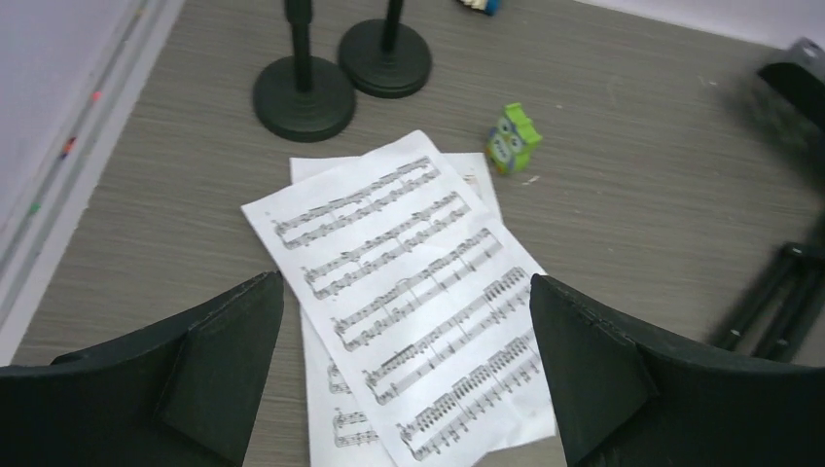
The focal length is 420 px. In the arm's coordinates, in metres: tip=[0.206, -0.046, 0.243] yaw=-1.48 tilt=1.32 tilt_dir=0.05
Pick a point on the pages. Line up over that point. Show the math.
Pages: pixel (408, 293)
Going straight down, the gripper lands at: (360, 373)
Offset right in the image ≈ 0.040 m
Offset up in the image ≈ 0.073 m
Image right, in the arm's axes = (cos(yaw), sin(yaw)) = (cos(-1.48), sin(-1.48)) = (0.091, -0.996)
Image up, in the arm's axes = (-sin(yaw), cos(yaw)) = (0.996, 0.091)
Move = offset right × image right + offset up × image up = 0.040 × (0.091, -0.996) + 0.073 × (0.996, 0.091) = (0.076, -0.033) m
New position = tip + move = (0.206, -0.046) + (0.076, -0.033) = (0.282, -0.079) m
Length of the move = √(0.076² + (-0.033)²) = 0.083 m
Already lined up (within 0.02 m)? 0.083 ≥ 0.02, so no
